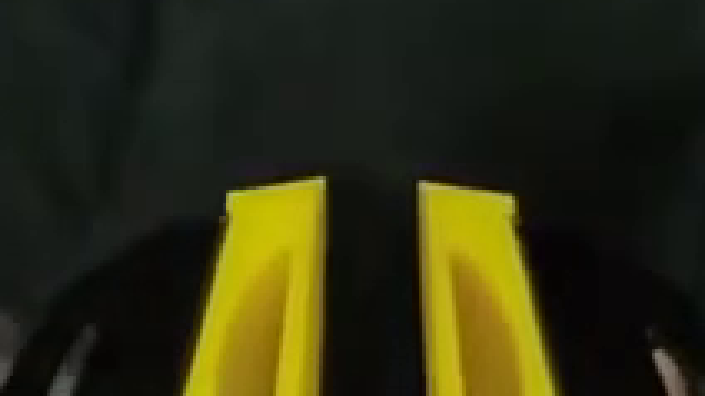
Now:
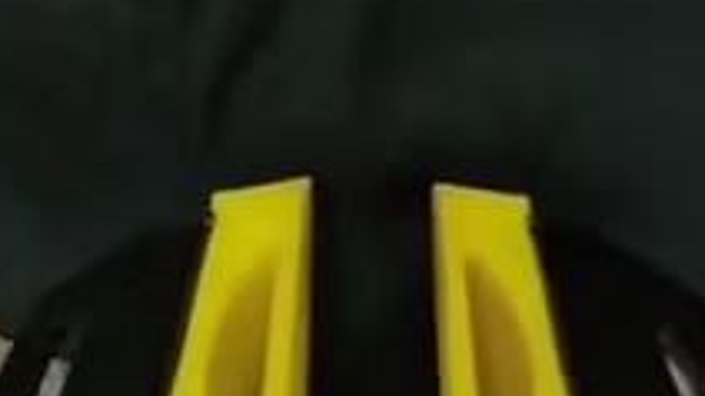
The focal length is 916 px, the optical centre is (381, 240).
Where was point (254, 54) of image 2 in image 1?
[195, 114]
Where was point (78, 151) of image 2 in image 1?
[48, 159]
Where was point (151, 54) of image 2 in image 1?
[114, 95]
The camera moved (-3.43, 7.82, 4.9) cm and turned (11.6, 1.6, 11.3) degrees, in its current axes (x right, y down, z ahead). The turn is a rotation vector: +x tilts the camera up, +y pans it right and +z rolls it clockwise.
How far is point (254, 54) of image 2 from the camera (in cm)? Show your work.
Match in image 1: (195, 114)
Lens distortion: small
Without the rotation = (195, 114) rotated by (-11.6, -1.6, -11.3) degrees = (166, 340)
Disparity in y = 340 - 54 = 286 px
Pixels from centre = 340 - 240 = 100 px
Depth = (focal length * move down - pixels from centre * move ahead) / disparity = (916 * 7.82 - 100 * 4.9) / 286 = (7163.12 - 490) / 286 = 6673.12 / 286 = 23.3 cm
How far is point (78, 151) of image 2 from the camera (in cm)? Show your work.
Match in image 1: (48, 159)
Lens distortion: too large to triangulate
Depth by eye: about 23.6 cm
